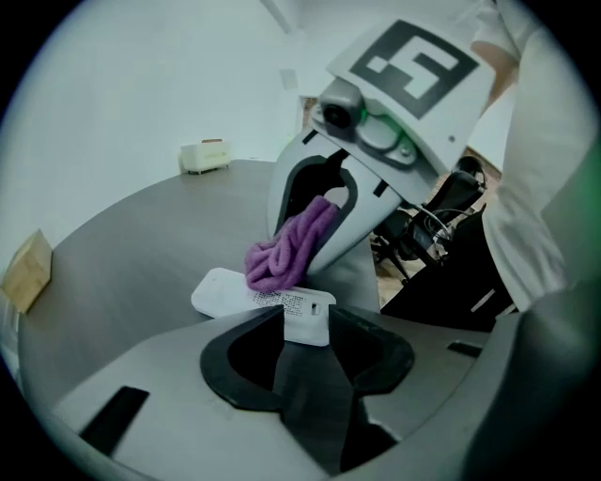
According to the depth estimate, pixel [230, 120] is 66.2 centimetres from the camera.
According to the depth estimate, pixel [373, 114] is 8.0 centimetres from the camera.
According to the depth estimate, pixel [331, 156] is 11.0 centimetres from the camera.
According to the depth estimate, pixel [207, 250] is 17.7 centimetres from the camera.
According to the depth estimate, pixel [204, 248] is 17.8 centimetres from the camera.
